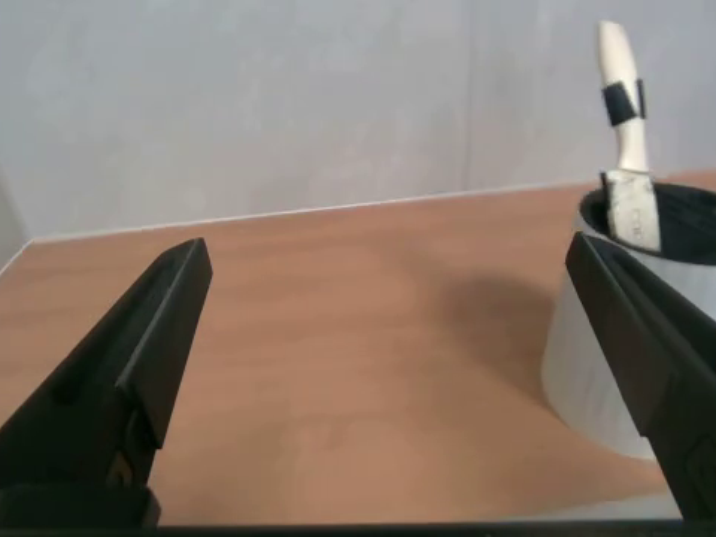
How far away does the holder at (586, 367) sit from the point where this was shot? 44.6 centimetres
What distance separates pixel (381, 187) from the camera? 90.7 centimetres
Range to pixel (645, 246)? 37.1 centimetres
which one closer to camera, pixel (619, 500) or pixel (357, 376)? pixel (619, 500)
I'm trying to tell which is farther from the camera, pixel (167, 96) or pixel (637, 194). pixel (167, 96)
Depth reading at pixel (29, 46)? 69.5 centimetres
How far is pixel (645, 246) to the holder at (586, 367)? 13.2 centimetres
